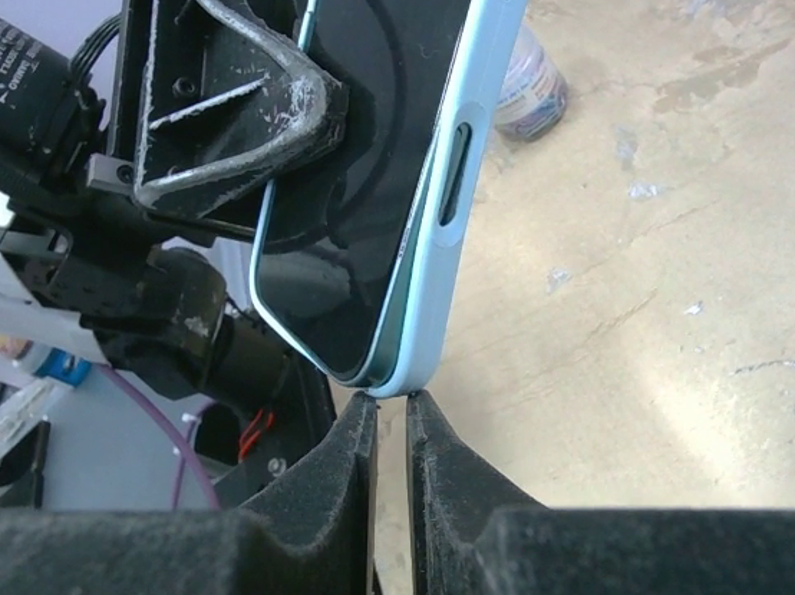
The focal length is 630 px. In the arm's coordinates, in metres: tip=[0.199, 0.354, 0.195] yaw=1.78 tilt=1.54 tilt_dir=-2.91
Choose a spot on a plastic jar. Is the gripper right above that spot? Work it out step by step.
Plastic jar: at (533, 102)
Where the gripper would land: (392, 401)
Gap right in the image ≈ 0.001 m
Gap up in the image ≈ 0.293 m
Image right, in the arm's axes = (cos(yaw), sin(yaw)) = (cos(1.78), sin(1.78)) = (-0.208, 0.978)
Image up, in the arm's axes = (-sin(yaw), cos(yaw)) = (-0.978, -0.208)
Move = gap right * image right + gap up * image up = 0.001 * (-0.208, 0.978) + 0.293 * (-0.978, -0.208) = (-0.287, -0.060) m
Target = tip + move = (0.199, 0.354) + (-0.287, -0.060) = (-0.088, 0.294) m
Distance to move = sqrt((-0.287)^2 + (-0.060)^2) = 0.293 m
Lined up (within 0.02 m)? 0.293 >= 0.02, so no
